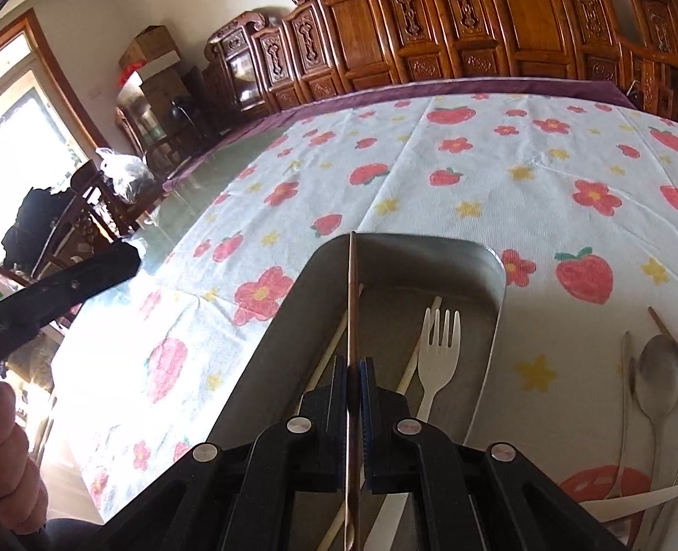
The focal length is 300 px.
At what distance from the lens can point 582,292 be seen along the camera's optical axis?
0.159m

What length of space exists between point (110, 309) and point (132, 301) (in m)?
0.098

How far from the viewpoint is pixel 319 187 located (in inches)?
14.98

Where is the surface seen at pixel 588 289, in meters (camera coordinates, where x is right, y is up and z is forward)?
(0.174, -0.007, 0.158)

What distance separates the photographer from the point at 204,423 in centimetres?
20.8

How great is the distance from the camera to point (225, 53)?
1287mm

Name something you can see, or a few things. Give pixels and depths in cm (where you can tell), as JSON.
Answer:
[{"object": "metal spoon", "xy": [658, 379]}, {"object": "brown wooden chopstick", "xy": [354, 296]}, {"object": "metal tray", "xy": [494, 315]}, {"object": "white plastic fork", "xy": [436, 349], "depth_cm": 16.9}]

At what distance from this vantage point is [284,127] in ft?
2.221

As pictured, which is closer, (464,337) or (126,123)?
(464,337)

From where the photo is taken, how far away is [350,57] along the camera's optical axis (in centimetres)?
105.1

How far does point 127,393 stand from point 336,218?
0.320 metres

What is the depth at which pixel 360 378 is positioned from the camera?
0.106 metres

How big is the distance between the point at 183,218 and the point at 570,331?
2.018ft

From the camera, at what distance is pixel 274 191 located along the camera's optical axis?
16.61 inches

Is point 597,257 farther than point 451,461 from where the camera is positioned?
Yes

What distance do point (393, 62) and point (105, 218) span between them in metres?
1.611

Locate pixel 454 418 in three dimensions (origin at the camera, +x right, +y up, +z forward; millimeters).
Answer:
(65, -80, 147)

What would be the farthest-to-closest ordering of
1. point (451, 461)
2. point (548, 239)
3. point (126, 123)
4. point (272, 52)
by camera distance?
point (126, 123)
point (272, 52)
point (548, 239)
point (451, 461)
